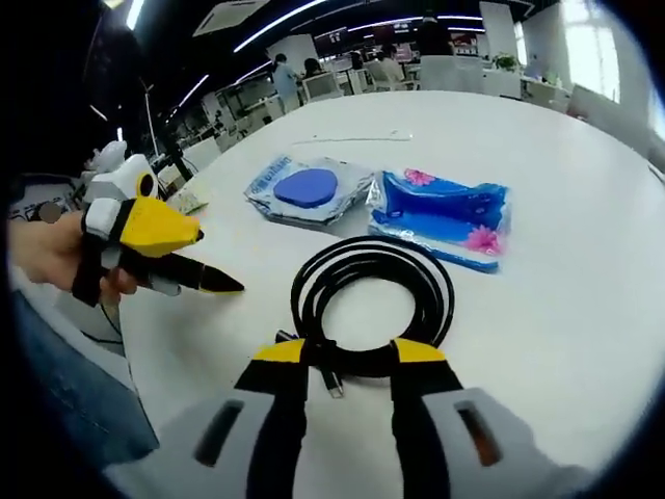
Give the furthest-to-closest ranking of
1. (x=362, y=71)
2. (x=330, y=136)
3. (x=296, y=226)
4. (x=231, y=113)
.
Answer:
(x=231, y=113)
(x=362, y=71)
(x=330, y=136)
(x=296, y=226)

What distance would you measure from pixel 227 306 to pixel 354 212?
0.559ft

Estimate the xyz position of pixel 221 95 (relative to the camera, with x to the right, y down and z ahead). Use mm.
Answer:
(-2883, -3491, 3675)

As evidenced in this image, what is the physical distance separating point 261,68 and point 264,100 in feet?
3.694

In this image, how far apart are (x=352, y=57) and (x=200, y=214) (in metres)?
3.630

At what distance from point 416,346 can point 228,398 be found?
0.085 metres

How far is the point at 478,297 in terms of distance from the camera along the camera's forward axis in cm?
13.8

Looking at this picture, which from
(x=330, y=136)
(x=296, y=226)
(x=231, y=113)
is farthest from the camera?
(x=231, y=113)

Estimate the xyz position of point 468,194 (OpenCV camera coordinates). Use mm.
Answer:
(110, -43, 168)

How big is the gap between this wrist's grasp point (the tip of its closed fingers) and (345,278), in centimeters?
5.5

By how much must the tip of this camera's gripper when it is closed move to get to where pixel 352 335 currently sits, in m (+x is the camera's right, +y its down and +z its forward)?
(-0.005, 0.011, 0.019)

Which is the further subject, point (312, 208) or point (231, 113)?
point (231, 113)

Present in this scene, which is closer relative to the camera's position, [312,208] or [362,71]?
[312,208]

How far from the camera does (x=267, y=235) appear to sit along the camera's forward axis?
25.5 cm

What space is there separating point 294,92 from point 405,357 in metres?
3.882

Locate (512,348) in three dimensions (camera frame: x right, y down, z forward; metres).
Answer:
(0.115, 0.072, 0.103)

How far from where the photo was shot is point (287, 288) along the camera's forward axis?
192mm

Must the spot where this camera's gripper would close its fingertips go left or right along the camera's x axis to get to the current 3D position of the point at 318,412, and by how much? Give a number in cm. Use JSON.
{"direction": "left", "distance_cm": 2.8}

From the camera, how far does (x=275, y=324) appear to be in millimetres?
167

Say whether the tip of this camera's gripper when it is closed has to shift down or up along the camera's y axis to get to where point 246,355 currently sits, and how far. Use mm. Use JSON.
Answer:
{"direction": "down", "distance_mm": 38}

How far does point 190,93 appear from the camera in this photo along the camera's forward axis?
10.682ft

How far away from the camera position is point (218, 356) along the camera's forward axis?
15.4cm

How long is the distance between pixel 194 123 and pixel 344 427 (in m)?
5.880

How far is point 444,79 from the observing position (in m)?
1.014

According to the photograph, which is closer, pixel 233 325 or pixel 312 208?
pixel 233 325

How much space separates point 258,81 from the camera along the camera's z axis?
3.818 meters

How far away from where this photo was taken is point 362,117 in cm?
51.8
